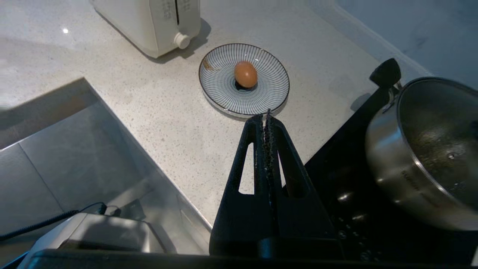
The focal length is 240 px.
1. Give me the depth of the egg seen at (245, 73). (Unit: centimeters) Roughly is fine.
46 centimeters
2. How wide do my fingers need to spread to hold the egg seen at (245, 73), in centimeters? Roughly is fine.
4 centimeters
